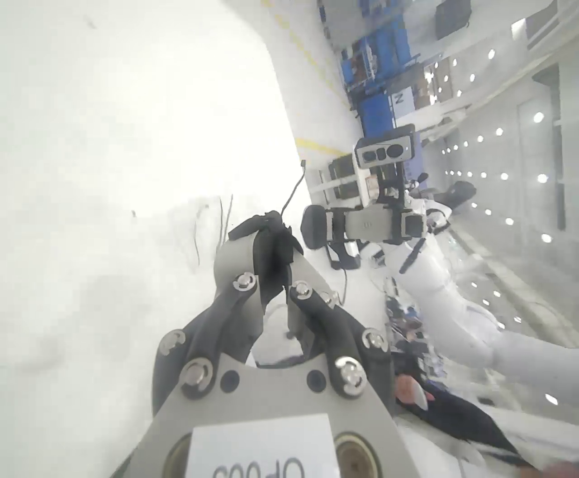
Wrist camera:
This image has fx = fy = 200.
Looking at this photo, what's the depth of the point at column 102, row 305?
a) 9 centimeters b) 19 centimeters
b
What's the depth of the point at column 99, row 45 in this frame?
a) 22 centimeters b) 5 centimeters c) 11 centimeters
a
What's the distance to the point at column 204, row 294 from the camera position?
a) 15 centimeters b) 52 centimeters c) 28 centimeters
c
